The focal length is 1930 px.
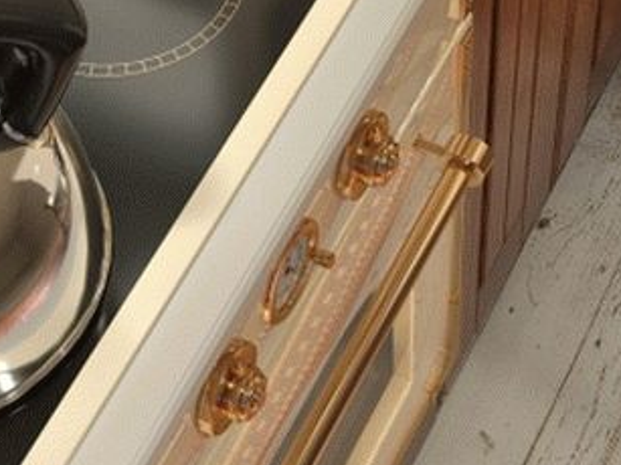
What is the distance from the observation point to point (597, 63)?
2053 millimetres

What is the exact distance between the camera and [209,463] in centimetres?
122

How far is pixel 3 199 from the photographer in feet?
3.19

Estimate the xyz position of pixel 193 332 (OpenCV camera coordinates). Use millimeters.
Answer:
(-64, 54, 1055)

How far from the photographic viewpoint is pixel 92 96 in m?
1.15

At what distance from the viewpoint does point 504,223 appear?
192 centimetres

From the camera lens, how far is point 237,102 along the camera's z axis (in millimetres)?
1148

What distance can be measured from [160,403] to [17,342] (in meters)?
0.08

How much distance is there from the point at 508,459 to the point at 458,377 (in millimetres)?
112

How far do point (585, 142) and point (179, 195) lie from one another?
1206 millimetres

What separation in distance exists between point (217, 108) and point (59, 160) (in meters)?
0.15

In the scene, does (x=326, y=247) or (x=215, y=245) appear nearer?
(x=215, y=245)

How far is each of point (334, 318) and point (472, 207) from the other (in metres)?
0.38

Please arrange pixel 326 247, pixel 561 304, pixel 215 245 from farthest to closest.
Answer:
pixel 561 304, pixel 326 247, pixel 215 245

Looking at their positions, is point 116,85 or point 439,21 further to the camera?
point 439,21

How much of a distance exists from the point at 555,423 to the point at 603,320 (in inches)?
5.6

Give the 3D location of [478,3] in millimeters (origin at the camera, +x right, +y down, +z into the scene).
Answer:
(127, -173, 1453)

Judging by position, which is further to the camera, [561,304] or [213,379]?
[561,304]

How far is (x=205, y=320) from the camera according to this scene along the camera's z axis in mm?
1060

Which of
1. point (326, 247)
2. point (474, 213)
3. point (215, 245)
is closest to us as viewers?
point (215, 245)

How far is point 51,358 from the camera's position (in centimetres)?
103

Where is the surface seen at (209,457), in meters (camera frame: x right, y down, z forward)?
(-0.06, 0.14, 1.22)

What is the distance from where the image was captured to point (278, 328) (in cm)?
127
